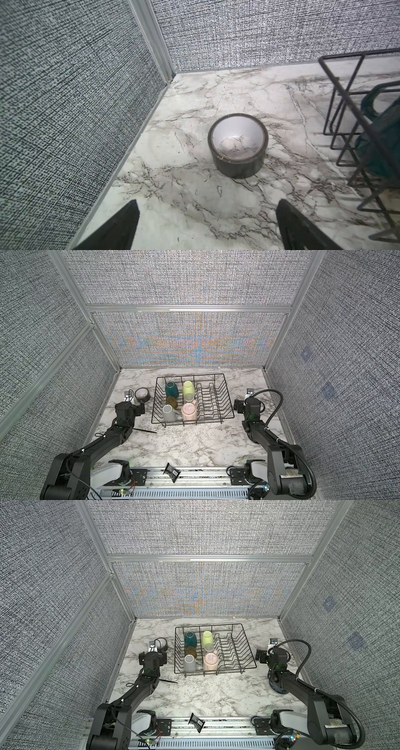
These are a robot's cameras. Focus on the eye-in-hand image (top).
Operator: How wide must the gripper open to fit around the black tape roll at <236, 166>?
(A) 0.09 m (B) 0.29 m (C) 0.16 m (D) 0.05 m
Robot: A
